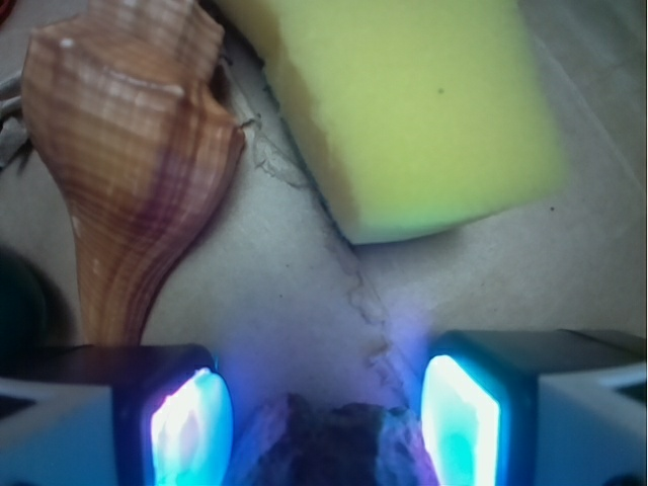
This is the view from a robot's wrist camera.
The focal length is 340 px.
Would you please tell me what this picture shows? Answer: A brown striped seashell and a yellow sponge lie on a pale surface, with a dark, rough lump between two glowing gripper fingers at the bottom.
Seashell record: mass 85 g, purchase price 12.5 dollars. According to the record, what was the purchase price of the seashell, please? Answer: The purchase price of the seashell was 12.5 dollars.
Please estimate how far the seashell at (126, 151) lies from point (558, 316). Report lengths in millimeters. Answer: 81
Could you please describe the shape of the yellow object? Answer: Blocky, with straight edges
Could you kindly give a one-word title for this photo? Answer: Gripper
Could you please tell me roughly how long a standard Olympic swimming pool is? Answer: A standard Olympic swimming pool is 50 metres long.
